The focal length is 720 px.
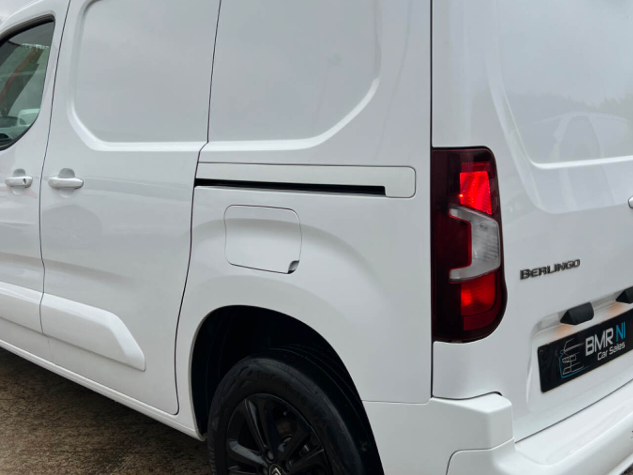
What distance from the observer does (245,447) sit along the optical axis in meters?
2.21

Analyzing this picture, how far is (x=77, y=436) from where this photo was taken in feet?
10.6

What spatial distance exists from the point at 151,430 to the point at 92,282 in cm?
92

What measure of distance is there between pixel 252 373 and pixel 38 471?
1358mm

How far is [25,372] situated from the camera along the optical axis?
13.2 feet

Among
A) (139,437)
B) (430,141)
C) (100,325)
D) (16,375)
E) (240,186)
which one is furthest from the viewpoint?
(16,375)

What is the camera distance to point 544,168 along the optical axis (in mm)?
1766

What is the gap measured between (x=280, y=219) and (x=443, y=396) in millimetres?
637

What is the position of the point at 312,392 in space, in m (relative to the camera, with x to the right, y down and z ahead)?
(-0.01, 0.41, 1.93)

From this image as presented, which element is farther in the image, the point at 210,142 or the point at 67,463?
the point at 67,463

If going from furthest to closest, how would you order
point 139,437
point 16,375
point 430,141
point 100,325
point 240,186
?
1. point 16,375
2. point 139,437
3. point 100,325
4. point 240,186
5. point 430,141

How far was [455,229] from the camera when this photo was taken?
1644 mm

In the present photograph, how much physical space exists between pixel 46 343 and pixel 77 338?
0.32 m

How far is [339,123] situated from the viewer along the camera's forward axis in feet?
5.98

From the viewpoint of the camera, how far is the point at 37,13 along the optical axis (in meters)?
3.04

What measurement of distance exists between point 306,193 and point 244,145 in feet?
0.98

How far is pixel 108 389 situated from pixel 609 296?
1.81 metres

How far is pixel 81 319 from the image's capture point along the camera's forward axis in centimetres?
275

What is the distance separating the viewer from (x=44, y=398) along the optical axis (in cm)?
365

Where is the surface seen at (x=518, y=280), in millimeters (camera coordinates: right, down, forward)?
(487, 102, 1716)

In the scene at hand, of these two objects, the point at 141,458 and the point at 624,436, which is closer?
the point at 624,436

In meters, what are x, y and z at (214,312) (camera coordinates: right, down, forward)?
(-0.31, 0.23, 2.22)

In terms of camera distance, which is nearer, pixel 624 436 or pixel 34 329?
pixel 624 436
